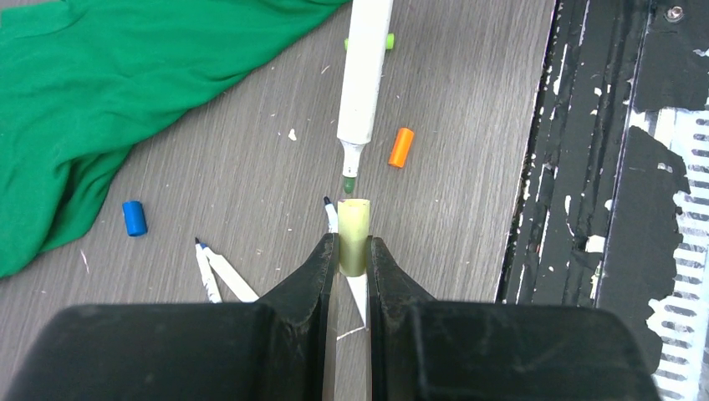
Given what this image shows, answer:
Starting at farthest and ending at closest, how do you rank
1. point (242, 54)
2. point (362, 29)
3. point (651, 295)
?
point (242, 54) > point (651, 295) > point (362, 29)

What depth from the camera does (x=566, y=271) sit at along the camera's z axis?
260 mm

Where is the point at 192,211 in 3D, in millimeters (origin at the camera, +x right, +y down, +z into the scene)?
(-148, 8, 330)

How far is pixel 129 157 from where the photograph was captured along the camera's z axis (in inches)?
13.81

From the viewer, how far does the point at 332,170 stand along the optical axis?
0.306m

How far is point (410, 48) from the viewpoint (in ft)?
0.995

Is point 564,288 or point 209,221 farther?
point 209,221

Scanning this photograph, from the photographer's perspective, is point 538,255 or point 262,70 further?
point 262,70

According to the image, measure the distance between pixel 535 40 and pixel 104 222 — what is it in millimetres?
419

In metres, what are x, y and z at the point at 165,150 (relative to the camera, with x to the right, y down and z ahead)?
(-0.181, -0.050, 0.343)

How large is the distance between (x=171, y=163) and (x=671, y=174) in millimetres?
405

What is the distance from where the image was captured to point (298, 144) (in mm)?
315

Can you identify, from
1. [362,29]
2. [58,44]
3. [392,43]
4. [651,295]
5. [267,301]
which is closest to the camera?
[267,301]

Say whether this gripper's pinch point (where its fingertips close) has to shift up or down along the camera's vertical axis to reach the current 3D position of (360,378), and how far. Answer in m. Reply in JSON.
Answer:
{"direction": "down", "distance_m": 0.120}

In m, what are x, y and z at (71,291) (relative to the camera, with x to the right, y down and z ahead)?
(-0.275, 0.087, 0.348)

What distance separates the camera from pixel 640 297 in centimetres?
24.5

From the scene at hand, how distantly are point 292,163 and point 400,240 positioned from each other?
114 mm

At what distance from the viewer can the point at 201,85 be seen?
318 millimetres

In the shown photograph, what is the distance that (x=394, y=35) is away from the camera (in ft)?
1.009

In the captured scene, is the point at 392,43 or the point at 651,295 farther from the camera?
the point at 392,43

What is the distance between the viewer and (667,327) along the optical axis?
0.789 feet

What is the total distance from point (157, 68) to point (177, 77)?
1.06 inches

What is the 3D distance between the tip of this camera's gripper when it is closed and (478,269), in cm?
16.0

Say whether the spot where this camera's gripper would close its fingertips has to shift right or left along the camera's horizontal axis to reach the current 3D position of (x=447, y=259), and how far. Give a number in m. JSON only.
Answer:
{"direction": "right", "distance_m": 0.074}

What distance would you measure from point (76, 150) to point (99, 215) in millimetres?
71

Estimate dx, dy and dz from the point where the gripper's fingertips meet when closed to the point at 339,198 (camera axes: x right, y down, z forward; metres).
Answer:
(-0.009, -0.021, 0.153)

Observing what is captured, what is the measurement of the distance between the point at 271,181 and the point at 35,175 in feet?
0.778
